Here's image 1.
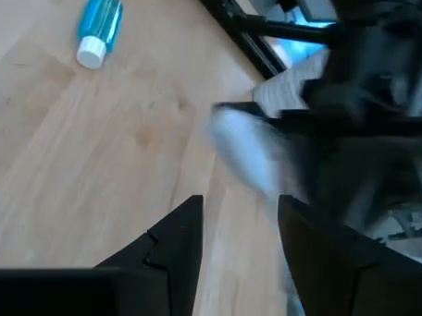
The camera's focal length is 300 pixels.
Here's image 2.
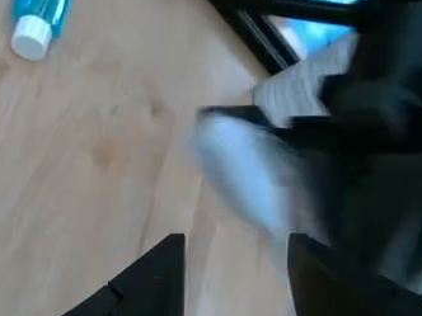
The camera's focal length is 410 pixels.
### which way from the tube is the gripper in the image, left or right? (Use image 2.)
Right.

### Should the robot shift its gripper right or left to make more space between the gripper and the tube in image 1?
Right.

